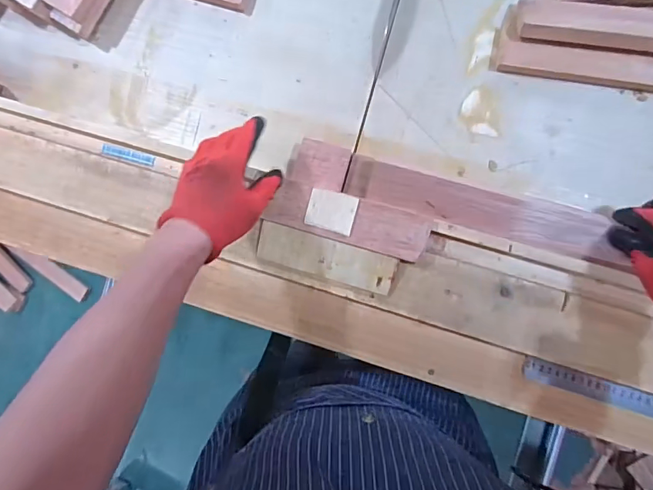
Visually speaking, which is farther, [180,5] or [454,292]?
[180,5]

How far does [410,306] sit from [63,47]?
62.5 cm

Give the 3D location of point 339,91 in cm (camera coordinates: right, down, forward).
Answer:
(1.8, -21.3, 59.3)

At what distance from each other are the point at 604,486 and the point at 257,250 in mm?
1342

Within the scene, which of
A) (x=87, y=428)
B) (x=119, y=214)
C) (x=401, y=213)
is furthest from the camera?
(x=119, y=214)

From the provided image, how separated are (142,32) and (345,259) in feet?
1.451

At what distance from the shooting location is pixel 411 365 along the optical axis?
0.602m

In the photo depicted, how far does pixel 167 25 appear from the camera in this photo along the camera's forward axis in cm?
61.3

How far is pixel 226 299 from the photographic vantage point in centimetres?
62.5

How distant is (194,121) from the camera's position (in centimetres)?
61.9

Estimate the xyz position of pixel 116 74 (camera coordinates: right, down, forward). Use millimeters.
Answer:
(-309, -251, 629)

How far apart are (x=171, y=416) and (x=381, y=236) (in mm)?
1292

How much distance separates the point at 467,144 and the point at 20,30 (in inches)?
26.92

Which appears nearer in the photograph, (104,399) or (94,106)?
(104,399)

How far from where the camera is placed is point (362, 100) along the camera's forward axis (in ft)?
1.928

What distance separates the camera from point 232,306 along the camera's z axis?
62.4 cm

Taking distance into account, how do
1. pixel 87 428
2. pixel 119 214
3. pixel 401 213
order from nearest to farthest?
pixel 87 428 → pixel 401 213 → pixel 119 214

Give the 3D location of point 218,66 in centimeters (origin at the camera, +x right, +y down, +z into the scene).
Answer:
(-15.5, -25.6, 61.0)

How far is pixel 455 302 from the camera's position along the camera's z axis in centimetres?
54.6

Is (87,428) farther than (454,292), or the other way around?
(454,292)

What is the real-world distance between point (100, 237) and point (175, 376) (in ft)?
3.296

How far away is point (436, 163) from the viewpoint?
580mm

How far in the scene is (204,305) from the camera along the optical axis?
0.620m
